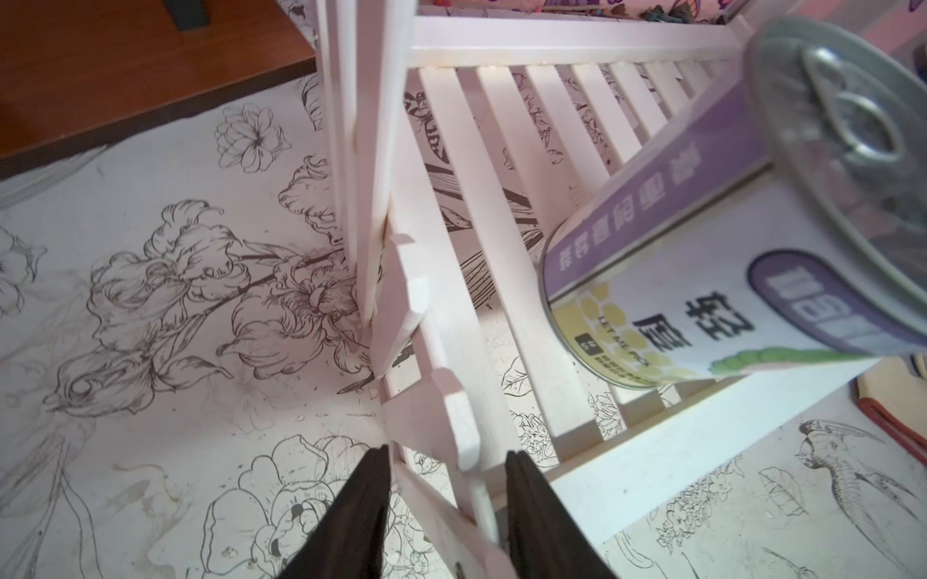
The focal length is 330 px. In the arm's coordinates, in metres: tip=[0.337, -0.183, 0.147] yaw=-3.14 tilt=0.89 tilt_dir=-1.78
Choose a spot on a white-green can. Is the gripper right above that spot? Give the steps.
White-green can: at (702, 281)
Where the gripper would land: (448, 467)
Gap right in the picture: about 0.046 m
Gap up in the picture: about 0.038 m
Picture right, in the arm's axes = (cos(yaw), sin(yaw)) = (cos(-3.14), sin(-3.14)) = (-1.000, -0.002)
Picture up, in the arm's axes = (-sin(yaw), cos(yaw)) = (0.002, -1.000)
Move = gap right * picture right + gap up * picture up = 0.046 * (-1.000, -0.002) + 0.038 * (0.002, -1.000) = (-0.046, -0.038) m
New position = tip + move = (0.337, -0.183) + (-0.046, -0.038) = (0.291, -0.221) m
Length of the move = sqrt((-0.046)^2 + (-0.038)^2) = 0.060 m
Lined up (within 0.02 m)? 0.060 >= 0.02, so no
